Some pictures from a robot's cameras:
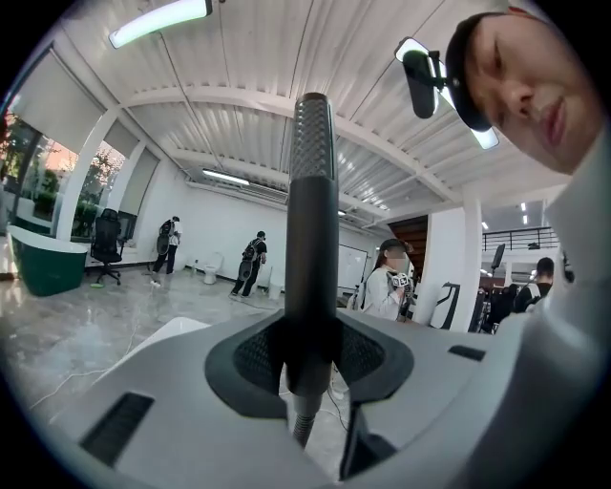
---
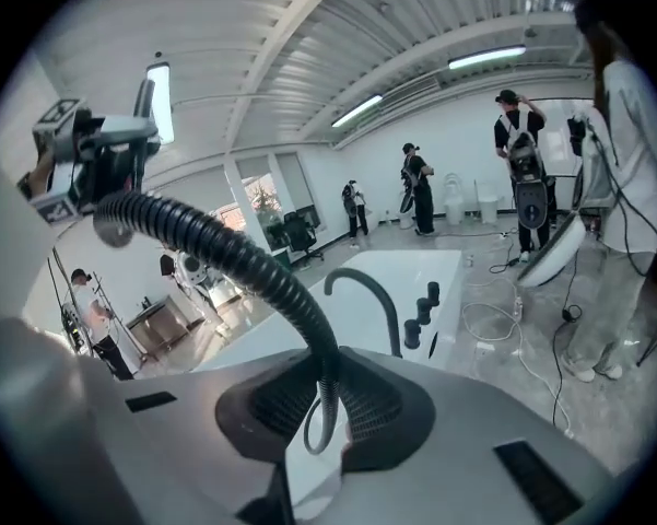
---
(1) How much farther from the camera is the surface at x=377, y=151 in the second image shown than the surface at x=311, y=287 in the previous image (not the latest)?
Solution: 3.64 meters.
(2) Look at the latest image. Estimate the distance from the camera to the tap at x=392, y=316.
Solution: 0.30 meters.
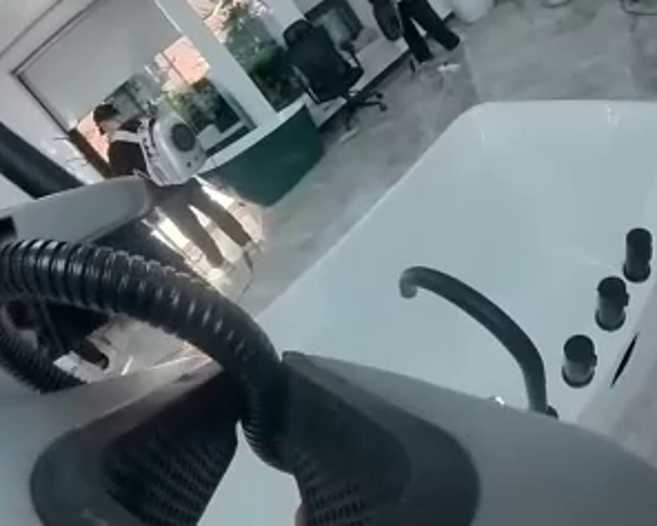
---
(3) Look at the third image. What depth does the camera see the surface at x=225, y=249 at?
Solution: 2.91 meters.
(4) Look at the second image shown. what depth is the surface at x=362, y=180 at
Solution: 4.46 meters.
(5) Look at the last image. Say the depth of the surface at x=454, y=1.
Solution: 3.19 meters.
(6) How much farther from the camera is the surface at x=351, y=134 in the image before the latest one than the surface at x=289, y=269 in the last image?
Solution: 1.41 meters.
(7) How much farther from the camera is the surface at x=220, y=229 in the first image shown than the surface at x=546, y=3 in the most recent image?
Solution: 1.40 meters.
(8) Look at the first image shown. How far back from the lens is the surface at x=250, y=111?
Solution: 1.44 meters.
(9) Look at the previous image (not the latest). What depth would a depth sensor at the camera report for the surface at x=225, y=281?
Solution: 2.89 meters.
